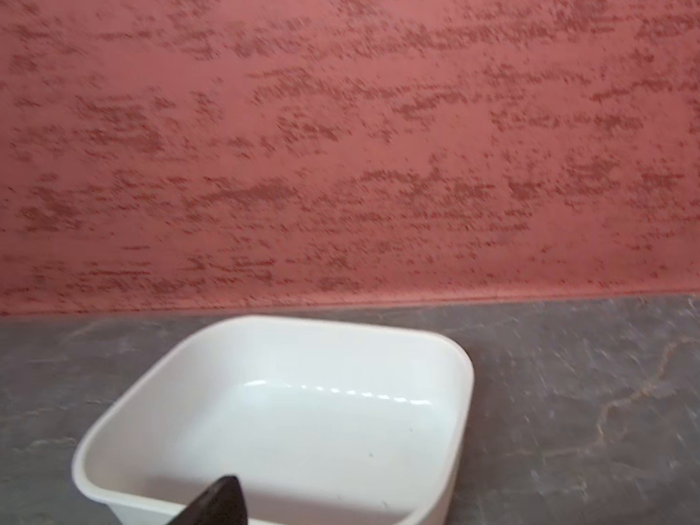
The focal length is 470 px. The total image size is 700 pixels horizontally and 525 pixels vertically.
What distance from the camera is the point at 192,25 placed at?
46.8cm

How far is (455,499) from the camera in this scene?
32.7 cm

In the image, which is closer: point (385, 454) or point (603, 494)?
point (603, 494)

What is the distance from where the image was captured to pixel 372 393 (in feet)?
1.350

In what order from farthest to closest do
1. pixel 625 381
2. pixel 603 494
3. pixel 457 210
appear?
pixel 457 210, pixel 625 381, pixel 603 494

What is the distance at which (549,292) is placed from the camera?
51.6 centimetres

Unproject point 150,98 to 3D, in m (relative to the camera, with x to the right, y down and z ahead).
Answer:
(-0.186, -0.152, 0.513)

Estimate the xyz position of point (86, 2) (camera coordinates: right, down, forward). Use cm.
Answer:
(-22.7, -22.1, 48.2)

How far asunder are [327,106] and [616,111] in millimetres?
284

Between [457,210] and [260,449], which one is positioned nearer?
[260,449]

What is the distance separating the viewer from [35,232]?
62.8 cm

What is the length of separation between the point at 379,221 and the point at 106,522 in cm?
31.8

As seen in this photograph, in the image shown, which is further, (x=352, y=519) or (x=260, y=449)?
(x=260, y=449)

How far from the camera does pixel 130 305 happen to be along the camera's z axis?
65.5cm

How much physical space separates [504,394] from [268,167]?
1.046 ft

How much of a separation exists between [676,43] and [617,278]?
242 mm

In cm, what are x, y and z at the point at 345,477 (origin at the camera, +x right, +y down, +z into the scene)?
(0.1, 14.6, 36.2)

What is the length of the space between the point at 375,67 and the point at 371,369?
0.848ft

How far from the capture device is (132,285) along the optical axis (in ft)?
2.096

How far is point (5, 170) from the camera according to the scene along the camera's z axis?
1.946ft

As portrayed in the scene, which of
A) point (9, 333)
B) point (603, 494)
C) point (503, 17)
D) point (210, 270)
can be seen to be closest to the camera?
point (603, 494)

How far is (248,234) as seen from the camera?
567 millimetres

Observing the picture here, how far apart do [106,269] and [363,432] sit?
39.3 cm
